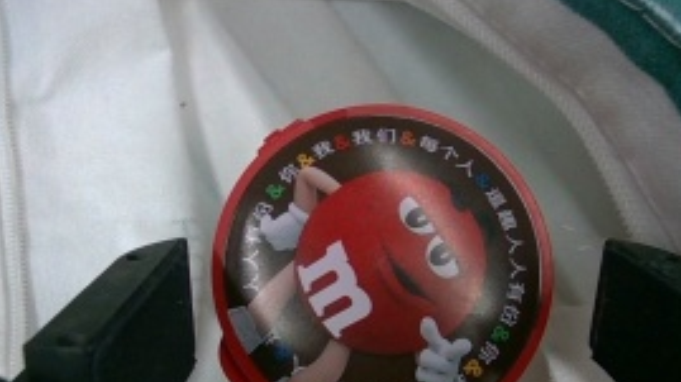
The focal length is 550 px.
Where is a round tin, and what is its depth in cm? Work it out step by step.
Pixel: (383, 259)
Opposite edges: (213, 273), (550, 273)
Span in pixels = 550 - 213 = 337 px
Real span ≈ 6.3 cm
Distance from the camera = focal length · real span / span in pixels = 550 · 6.3 / 337 = 10.3 cm
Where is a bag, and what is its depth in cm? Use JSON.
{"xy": [92, 64], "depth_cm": 17.0}
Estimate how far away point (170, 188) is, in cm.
16.3
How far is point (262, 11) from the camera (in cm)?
19.3
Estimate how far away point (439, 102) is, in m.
0.19
